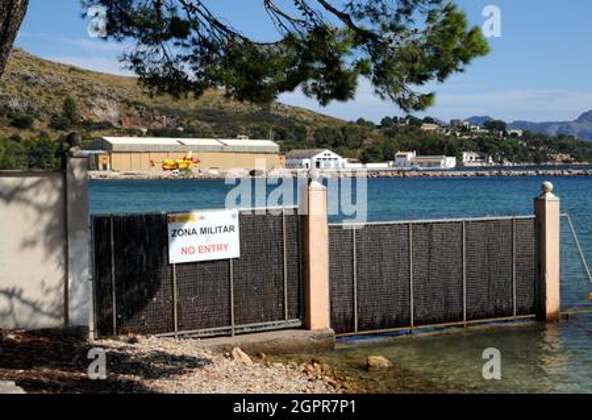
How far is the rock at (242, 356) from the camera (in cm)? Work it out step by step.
Edges: (232, 348), (251, 363)
Real size ≈ 37.0 cm
Apparent size = √((251 − 232)² + (363 − 348)²) = 24 px
Focal length ≈ 820 px
Distance from the camera = focal length × real size / apparent size = 820 × 37.0 / 24 = 1264.2 cm
